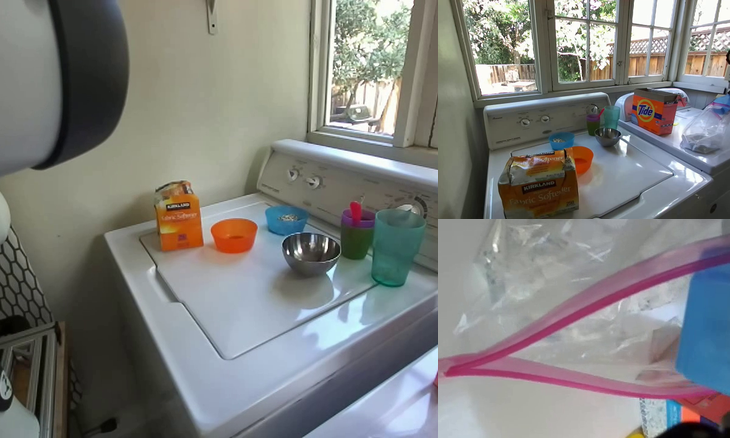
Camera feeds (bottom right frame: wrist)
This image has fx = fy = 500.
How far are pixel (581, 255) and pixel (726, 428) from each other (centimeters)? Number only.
25.2

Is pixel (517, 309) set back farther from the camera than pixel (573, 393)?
no

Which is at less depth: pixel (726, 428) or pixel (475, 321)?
pixel (726, 428)

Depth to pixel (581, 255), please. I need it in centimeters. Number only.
36.5

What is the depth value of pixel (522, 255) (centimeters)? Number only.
35.3

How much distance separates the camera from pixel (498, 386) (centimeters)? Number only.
38.5

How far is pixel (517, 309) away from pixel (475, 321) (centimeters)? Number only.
2.9

